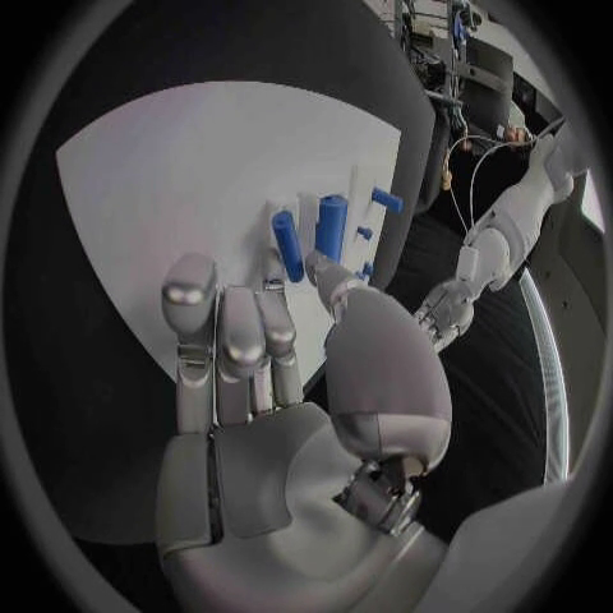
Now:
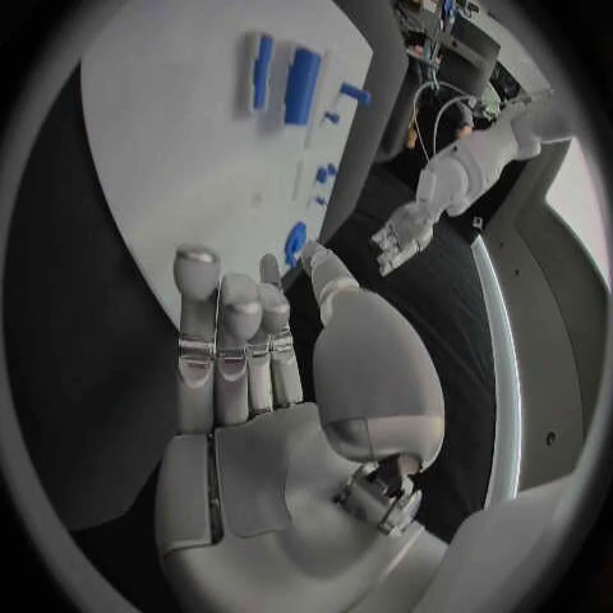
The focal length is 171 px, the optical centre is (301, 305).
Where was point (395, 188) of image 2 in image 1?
[437, 233]
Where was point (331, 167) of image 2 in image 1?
[366, 268]
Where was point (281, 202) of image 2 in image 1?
[320, 319]
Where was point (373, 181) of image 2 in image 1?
[414, 231]
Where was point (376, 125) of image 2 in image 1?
[410, 196]
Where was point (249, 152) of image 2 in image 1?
[287, 303]
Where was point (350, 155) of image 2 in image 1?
[387, 237]
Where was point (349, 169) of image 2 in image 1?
[387, 248]
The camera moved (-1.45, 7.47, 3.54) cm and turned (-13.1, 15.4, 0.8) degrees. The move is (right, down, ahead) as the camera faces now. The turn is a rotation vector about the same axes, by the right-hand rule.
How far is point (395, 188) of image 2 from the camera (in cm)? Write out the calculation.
Same point in image 1: (437, 233)
Lens distortion: too large to triangulate
Estimated depth ≈ 190.4 cm
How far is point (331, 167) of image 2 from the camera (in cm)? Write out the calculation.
Same point in image 1: (366, 268)
Lens distortion: too large to triangulate
Estimated depth ≈ 26.7 cm
